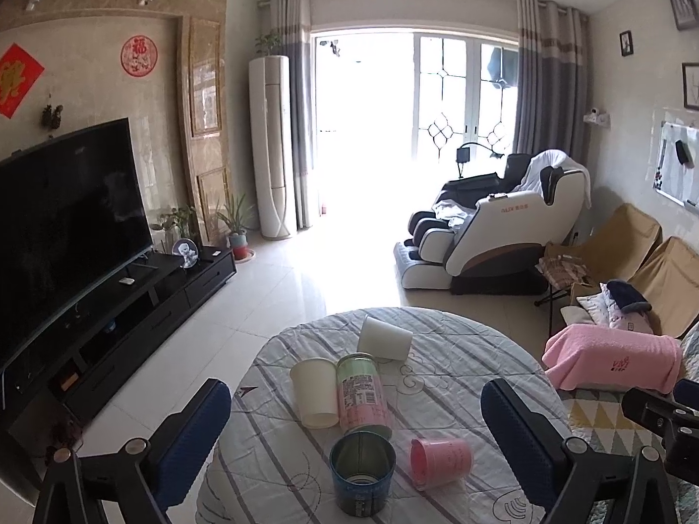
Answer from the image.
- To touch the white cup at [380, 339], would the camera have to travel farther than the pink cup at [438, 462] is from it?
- Yes
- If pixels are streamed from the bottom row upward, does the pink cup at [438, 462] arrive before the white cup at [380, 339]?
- Yes
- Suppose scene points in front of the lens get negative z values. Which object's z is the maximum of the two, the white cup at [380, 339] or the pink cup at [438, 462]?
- The pink cup
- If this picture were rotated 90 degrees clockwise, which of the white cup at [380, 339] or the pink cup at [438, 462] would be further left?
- The pink cup
